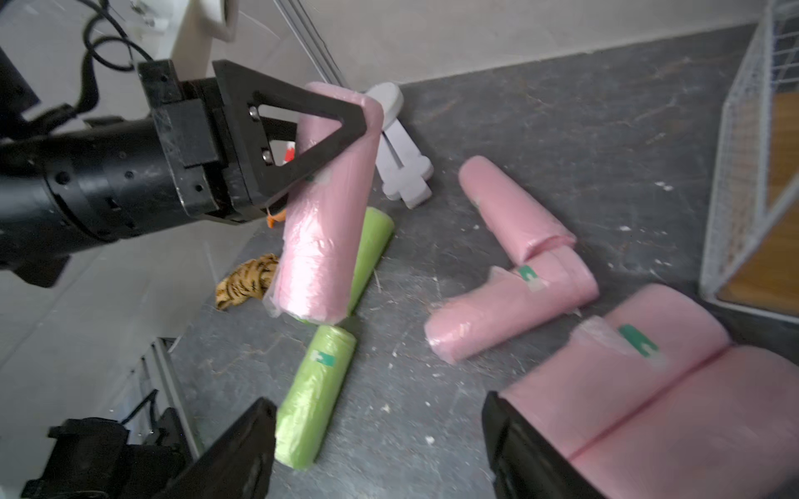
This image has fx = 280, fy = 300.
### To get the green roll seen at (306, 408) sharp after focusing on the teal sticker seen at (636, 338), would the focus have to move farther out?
Yes.

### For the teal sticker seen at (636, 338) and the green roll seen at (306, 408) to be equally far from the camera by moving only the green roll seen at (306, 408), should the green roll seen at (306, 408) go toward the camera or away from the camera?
Toward the camera.

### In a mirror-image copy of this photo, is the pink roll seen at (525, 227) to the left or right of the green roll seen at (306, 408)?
Left.

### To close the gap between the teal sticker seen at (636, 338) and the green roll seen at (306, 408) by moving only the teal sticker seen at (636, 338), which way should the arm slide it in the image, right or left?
Left.

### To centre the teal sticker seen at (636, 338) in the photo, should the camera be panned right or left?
Right.

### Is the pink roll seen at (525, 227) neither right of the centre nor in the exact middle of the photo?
No.

